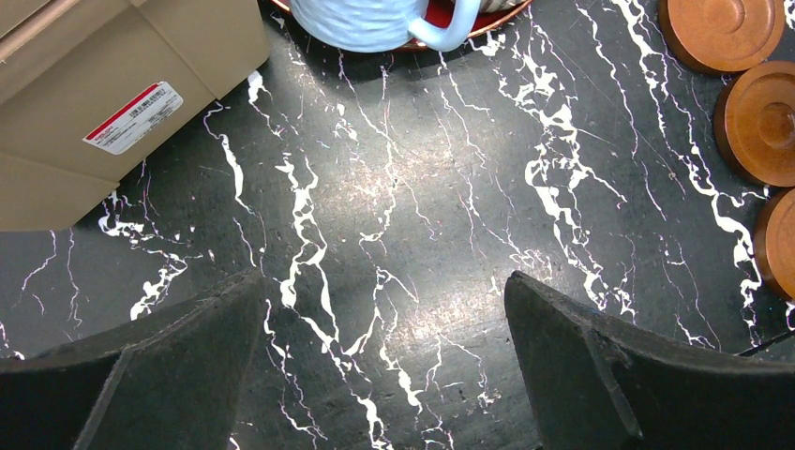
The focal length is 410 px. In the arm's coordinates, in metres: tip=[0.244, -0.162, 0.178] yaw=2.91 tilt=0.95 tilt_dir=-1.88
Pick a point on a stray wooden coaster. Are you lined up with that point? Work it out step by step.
Stray wooden coaster: at (773, 233)
Spot straight below the gripper: (361, 266)
Error right in the image ≈ 0.348 m
Error up in the image ≈ 0.029 m
Image right, in the arm's axes = (cos(yaw), sin(yaw)) = (cos(2.91), sin(2.91)) = (-0.973, 0.230)
Image up, in the arm's axes = (-sin(yaw), cos(yaw)) = (-0.230, -0.973)
Move = error right × image right + error up × image up = 0.348 × (-0.973, 0.230) + 0.029 × (-0.230, -0.973) = (-0.345, 0.052) m
Target = tip + move = (0.244, -0.162) + (-0.345, 0.052) = (-0.101, -0.110) m
Length of the move = √((-0.345)² + 0.052²) = 0.349 m
Lined up (within 0.02 m)? 0.349 ≥ 0.02, so no
